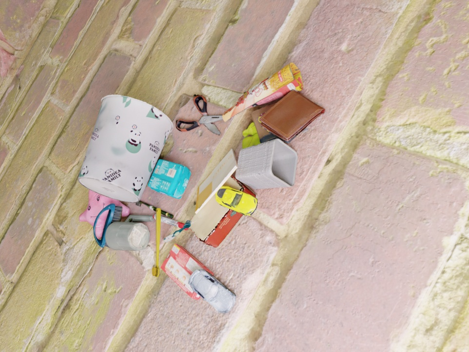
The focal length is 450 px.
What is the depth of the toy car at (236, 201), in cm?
101.0
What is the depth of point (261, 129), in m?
1.08
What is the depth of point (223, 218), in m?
1.04
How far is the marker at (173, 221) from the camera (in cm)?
123.2
